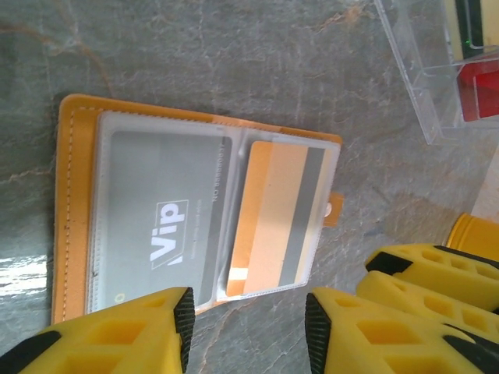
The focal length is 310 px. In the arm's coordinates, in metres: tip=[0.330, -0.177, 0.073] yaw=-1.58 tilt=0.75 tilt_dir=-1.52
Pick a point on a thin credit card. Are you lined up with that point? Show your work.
Thin credit card: pixel (158, 221)
Going straight down, the gripper lands at: (166, 236)
Gap right in the picture: about -0.002 m
Gap up in the picture: about 0.008 m
Picture right, in the arm's axes = (cos(yaw), sin(yaw)) = (cos(-1.58), sin(-1.58)) = (-0.009, -1.000)
Picture up, in the arm's axes = (-sin(yaw), cos(yaw)) = (1.000, -0.009)
Move = gap right * picture right + gap up * picture up = -0.002 * (-0.009, -1.000) + 0.008 * (1.000, -0.009) = (0.008, 0.002) m
New position = tip + move = (0.330, -0.177) + (0.008, 0.002) = (0.338, -0.175) m
Length of the move = sqrt(0.008^2 + 0.002^2) = 0.008 m
Lined up (within 0.02 m)? 0.008 < 0.02, so yes
